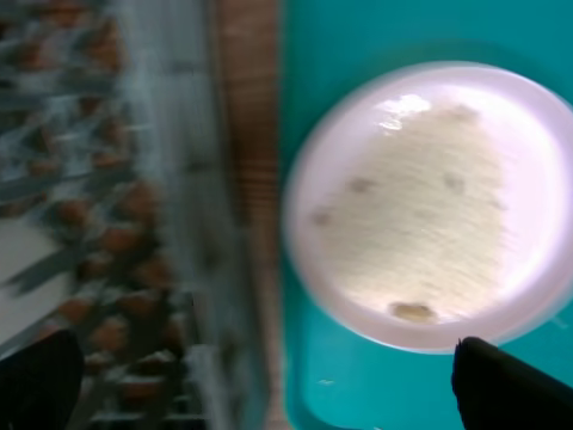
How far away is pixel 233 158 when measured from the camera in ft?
0.873

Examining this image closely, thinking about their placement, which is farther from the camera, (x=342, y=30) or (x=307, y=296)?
(x=307, y=296)

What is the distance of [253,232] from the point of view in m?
0.279

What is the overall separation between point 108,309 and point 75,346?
0.725 feet

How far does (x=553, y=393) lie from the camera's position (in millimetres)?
67

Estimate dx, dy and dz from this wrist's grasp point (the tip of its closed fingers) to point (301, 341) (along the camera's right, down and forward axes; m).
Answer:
(0.016, 0.063, 0.205)

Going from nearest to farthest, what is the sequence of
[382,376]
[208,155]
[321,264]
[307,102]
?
[208,155] → [307,102] → [321,264] → [382,376]

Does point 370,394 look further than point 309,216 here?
Yes

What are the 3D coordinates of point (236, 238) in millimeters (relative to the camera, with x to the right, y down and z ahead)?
(-34, 16, 263)

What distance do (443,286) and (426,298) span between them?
1.4 centimetres

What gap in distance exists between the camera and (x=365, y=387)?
308 millimetres

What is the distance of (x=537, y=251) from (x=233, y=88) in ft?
0.739

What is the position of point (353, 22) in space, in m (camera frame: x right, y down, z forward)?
(0.041, -0.116, 0.236)

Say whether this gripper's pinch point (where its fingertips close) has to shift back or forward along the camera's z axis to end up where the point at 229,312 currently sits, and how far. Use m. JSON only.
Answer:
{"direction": "forward", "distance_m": 0.142}

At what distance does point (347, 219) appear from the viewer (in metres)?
0.263

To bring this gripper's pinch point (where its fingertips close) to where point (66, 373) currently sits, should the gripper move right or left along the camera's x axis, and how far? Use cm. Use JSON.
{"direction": "left", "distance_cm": 4.5}

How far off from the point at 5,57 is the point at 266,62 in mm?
170

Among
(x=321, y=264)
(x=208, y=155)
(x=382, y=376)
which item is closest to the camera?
(x=208, y=155)

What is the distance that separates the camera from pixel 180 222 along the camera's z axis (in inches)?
7.68

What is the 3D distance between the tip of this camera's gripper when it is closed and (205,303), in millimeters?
110

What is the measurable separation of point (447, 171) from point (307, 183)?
0.289 ft

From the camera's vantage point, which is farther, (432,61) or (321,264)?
(321,264)

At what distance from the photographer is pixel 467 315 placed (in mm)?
276

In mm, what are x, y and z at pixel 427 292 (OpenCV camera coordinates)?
(98, 54, 274)

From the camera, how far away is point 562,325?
0.917 feet

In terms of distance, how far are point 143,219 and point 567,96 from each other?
0.282 metres

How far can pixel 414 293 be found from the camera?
27.5 cm
